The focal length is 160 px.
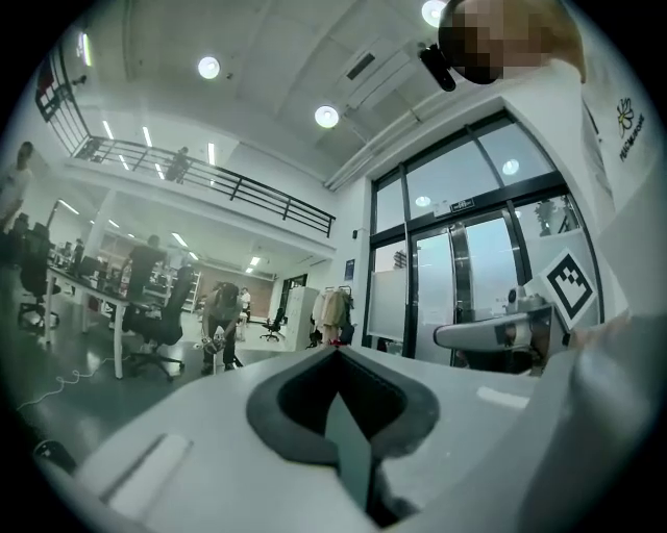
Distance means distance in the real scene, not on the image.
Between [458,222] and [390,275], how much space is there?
1415 millimetres

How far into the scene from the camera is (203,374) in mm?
1241

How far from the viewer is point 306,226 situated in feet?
12.530

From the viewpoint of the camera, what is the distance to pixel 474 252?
5.329 feet

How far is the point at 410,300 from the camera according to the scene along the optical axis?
2.223m

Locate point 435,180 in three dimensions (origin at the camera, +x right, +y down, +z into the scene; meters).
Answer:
(1.807, -1.554, 2.326)

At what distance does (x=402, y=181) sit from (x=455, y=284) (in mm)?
2335

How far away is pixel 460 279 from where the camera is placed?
67.71 inches

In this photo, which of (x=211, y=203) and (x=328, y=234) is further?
(x=328, y=234)

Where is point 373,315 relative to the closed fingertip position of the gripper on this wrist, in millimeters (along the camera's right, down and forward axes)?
(727, 878, 2718)

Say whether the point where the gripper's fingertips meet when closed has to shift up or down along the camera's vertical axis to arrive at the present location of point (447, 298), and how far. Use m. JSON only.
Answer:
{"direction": "down", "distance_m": 0.369}

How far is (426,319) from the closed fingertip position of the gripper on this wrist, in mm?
2382

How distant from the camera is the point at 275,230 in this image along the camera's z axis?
312.2cm

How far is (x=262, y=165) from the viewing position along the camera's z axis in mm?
3386

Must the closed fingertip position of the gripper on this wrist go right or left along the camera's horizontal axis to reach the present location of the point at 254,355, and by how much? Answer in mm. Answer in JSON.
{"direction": "left", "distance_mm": 1412}

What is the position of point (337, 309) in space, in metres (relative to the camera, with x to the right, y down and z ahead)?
(0.044, 0.738, 2.620)

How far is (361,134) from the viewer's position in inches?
121.99

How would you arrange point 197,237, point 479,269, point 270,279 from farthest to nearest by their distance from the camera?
point 270,279
point 197,237
point 479,269

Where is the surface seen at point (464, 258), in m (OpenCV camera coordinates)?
(1.713, -0.106, 1.724)

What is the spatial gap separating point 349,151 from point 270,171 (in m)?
2.227

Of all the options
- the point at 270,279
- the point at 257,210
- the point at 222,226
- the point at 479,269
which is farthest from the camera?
the point at 270,279

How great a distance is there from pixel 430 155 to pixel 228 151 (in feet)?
18.784

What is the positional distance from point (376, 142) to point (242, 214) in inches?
128.44

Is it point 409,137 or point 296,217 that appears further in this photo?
point 296,217

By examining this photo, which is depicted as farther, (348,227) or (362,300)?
(348,227)

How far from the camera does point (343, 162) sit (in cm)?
423.4

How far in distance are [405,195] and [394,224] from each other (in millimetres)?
630
